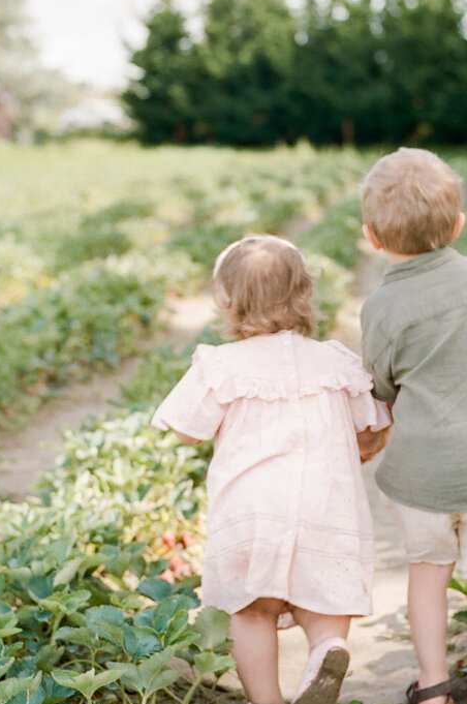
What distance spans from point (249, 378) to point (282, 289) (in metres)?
0.28

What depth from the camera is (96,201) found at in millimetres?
15491

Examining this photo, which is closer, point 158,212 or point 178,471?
point 178,471

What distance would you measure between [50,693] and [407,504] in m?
1.07

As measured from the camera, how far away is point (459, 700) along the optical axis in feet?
9.38

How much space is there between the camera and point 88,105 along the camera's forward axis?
61.7 m

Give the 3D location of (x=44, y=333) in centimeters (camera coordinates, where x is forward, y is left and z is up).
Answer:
(607, 113, 12)

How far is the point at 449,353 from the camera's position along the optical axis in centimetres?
275

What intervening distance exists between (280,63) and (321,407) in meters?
38.1

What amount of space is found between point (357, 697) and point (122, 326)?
4149 millimetres

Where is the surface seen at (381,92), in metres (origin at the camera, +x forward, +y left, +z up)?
(36.98, -5.60, 9.79)

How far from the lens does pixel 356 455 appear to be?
2.93 metres

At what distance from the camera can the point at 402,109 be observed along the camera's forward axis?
37396 mm

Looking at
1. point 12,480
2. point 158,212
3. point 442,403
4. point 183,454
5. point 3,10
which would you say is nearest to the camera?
point 442,403

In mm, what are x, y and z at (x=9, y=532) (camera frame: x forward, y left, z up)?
(3178, 683, -549)

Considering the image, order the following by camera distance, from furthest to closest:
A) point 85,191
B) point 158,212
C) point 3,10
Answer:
point 3,10, point 85,191, point 158,212

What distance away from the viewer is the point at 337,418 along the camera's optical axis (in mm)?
2885

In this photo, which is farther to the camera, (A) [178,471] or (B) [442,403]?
(A) [178,471]

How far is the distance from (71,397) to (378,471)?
11.5ft

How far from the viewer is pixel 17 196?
55.5ft

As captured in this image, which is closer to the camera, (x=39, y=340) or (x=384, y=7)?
(x=39, y=340)

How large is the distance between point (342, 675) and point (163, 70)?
41004 millimetres

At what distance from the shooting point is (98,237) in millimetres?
10679
